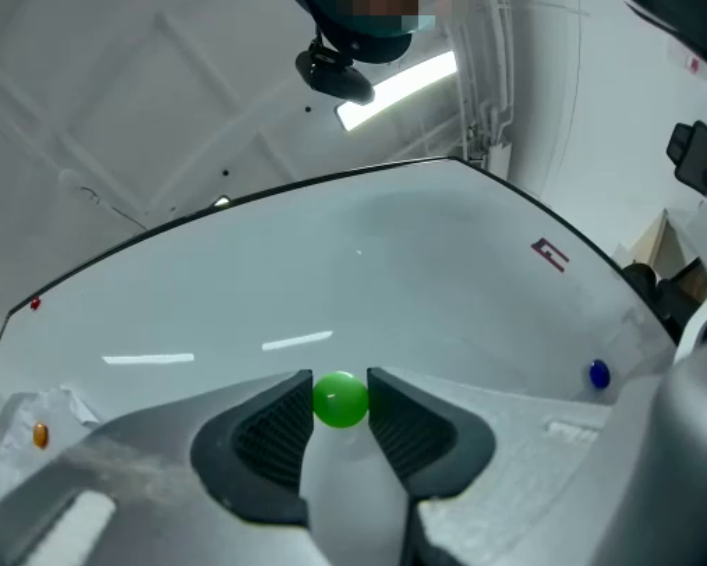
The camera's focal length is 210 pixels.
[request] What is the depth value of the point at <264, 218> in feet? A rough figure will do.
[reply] About 1 foot
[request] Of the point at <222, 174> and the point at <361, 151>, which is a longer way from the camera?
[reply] The point at <361, 151>
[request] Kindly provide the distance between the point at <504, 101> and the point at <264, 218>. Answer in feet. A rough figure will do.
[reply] About 9 feet
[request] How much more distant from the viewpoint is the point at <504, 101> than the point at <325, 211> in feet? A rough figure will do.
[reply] About 4 feet
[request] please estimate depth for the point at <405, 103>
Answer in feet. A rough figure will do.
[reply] About 6 feet
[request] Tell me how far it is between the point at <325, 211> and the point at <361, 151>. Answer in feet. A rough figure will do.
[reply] About 7 feet
